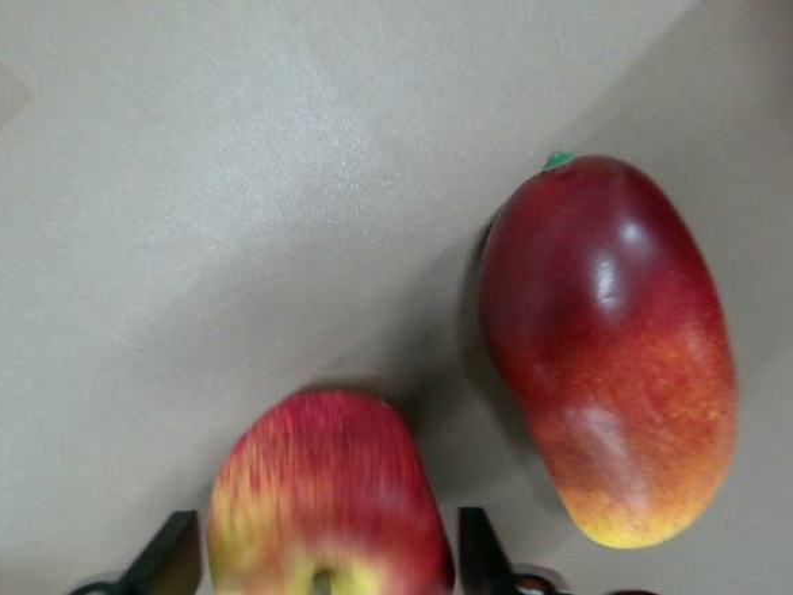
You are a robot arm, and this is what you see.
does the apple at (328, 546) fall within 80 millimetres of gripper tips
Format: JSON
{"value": true}
